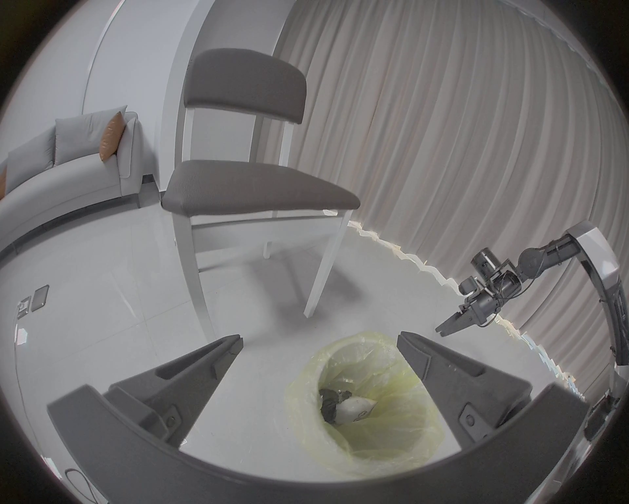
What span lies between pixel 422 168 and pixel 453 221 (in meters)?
0.436

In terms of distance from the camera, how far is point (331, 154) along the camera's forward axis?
142.5 centimetres

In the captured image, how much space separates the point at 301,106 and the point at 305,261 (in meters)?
0.686

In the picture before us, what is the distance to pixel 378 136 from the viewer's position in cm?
111.4

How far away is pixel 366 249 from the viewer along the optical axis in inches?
46.80

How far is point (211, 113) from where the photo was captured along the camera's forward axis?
1368mm

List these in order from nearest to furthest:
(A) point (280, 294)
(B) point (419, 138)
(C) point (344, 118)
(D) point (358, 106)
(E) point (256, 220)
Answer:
1. (E) point (256, 220)
2. (A) point (280, 294)
3. (B) point (419, 138)
4. (D) point (358, 106)
5. (C) point (344, 118)

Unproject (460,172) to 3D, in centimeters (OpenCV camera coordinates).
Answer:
(101.6, -56.2, 88.4)

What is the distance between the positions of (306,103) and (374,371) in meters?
2.044

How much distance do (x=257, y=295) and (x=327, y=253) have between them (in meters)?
0.340

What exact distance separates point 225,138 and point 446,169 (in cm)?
228.7

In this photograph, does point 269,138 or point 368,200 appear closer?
point 368,200

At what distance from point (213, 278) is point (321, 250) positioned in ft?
2.025

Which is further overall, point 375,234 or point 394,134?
point 375,234

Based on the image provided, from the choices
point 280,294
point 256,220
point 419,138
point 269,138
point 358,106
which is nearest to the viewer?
point 256,220

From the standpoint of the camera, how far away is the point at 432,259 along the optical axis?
1.149m

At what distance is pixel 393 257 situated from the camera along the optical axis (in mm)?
1218

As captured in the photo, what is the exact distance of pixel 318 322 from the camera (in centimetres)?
59.4

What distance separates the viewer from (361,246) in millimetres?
1213

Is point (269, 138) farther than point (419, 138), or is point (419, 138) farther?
point (269, 138)

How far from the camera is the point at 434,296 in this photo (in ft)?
3.015

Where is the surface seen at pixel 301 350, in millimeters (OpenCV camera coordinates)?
(-43, 305, 486)

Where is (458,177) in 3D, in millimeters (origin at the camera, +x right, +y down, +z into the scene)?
(1006, -532, 903)
